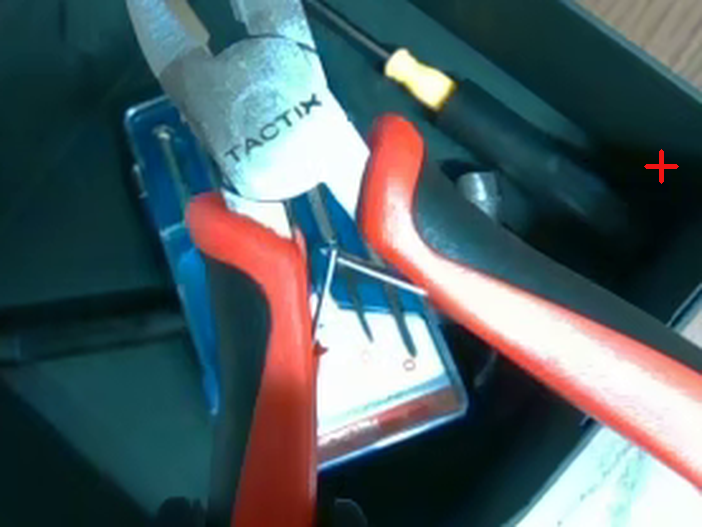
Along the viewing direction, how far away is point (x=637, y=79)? around 21.4 cm
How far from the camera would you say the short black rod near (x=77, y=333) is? around 27.4 cm
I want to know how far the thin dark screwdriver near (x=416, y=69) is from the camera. around 27.4 cm
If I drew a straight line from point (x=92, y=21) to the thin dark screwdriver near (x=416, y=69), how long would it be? around 10.5 cm
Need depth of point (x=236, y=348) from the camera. around 9.0 cm
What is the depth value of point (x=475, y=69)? around 28.2 cm
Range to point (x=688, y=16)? around 27.9 cm
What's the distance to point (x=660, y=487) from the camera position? around 26.8 cm
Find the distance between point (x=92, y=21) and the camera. around 24.9 cm
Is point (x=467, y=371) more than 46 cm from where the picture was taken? no
